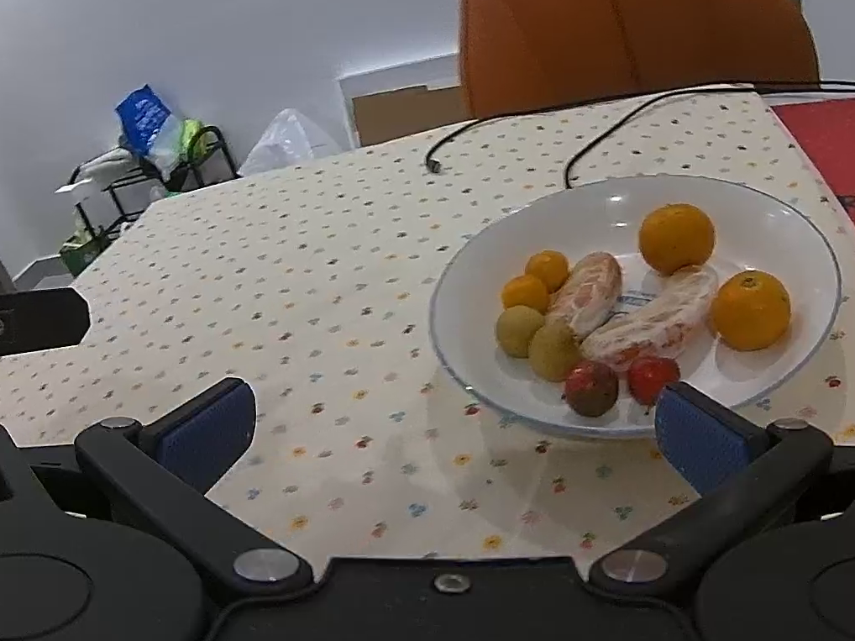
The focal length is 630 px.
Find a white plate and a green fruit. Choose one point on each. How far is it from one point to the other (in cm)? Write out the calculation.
White plate: pixel (763, 231), depth ≈ 32.4 cm
Green fruit: pixel (553, 353), depth ≈ 29.4 cm
Difference in the image plane ≈ 14.0 cm
Depth difference = 32.4 - 29.4 = 3.0 cm
Straight-line distance = √(difference in the image plane² + depth difference²) = √(14.0² + 3.0²) = 14.3 cm
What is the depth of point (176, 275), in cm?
53.3
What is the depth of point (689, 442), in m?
0.113
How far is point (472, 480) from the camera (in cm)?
27.0
